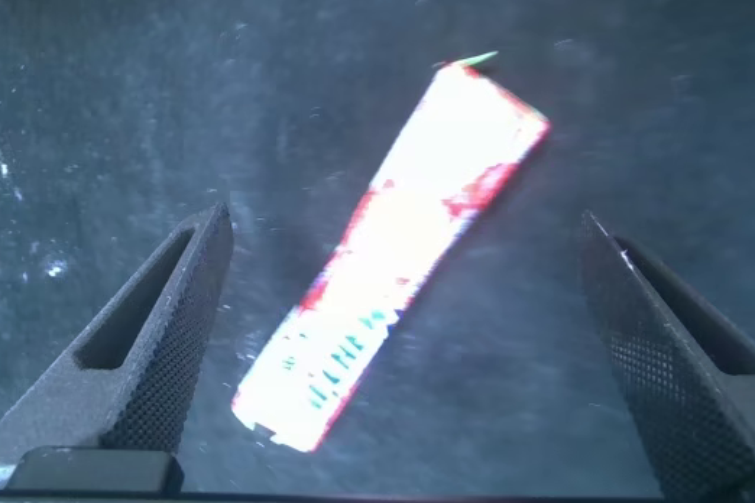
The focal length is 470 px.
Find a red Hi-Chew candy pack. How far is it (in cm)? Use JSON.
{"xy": [473, 129], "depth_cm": 12.1}
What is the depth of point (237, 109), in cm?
14.1
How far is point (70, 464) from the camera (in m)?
0.062
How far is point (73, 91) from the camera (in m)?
0.142
